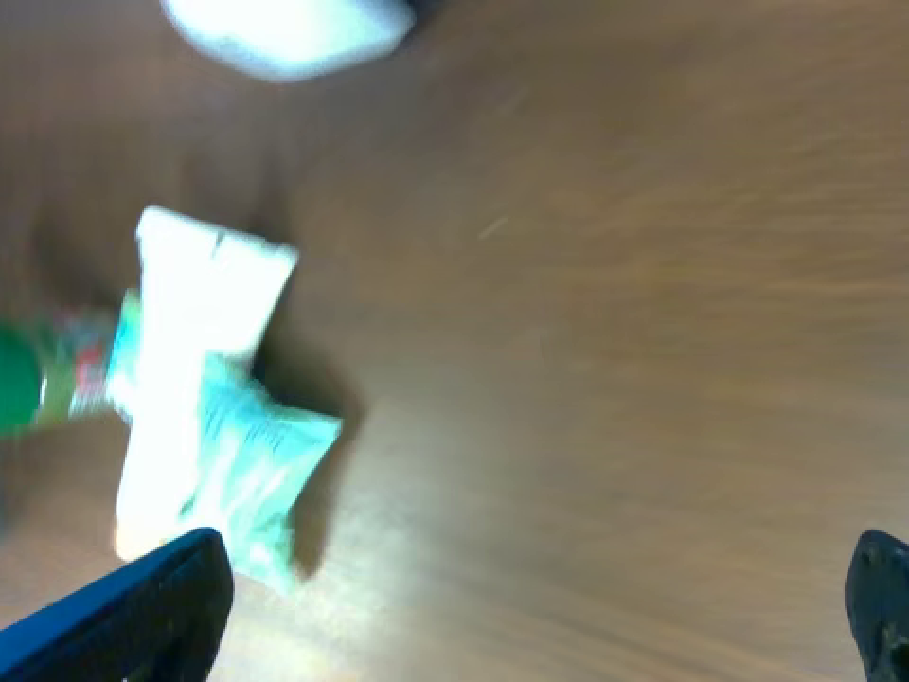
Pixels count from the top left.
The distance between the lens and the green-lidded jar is 35 cm.
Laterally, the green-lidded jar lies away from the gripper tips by 30 cm to the left.
